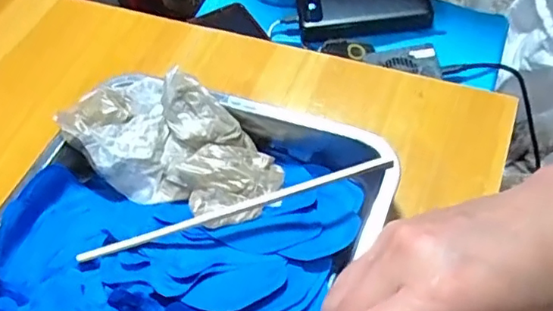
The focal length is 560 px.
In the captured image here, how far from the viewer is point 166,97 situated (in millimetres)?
462

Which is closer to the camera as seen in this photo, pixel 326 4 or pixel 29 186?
pixel 29 186

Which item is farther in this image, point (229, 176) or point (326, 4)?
point (326, 4)

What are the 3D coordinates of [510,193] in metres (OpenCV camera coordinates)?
(0.105, 0.017, 0.250)

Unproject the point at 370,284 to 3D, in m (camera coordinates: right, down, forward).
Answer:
(0.035, 0.049, 0.211)

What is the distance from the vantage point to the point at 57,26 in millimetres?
630

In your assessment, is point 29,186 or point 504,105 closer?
point 29,186

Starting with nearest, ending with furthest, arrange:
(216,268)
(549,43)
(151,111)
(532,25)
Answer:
1. (216,268)
2. (151,111)
3. (549,43)
4. (532,25)

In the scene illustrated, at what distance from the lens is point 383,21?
2.308 feet

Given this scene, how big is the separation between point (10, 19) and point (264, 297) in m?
0.481

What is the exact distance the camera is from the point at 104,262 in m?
0.386

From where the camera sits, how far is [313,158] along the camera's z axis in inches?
17.79

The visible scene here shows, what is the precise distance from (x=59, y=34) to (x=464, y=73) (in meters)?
0.459

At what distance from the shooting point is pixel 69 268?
381mm

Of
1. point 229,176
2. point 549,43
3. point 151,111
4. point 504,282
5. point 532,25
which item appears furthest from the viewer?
point 532,25

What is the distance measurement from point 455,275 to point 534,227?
0.164 ft

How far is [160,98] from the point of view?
0.469m

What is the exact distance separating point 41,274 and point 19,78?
11.22 inches

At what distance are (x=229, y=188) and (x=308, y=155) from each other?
0.237ft

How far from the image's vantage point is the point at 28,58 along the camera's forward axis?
61.1cm

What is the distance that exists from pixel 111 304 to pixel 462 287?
24.2 cm

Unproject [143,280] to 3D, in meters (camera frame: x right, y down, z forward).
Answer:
(-0.089, 0.083, 0.374)

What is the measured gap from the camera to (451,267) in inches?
7.86
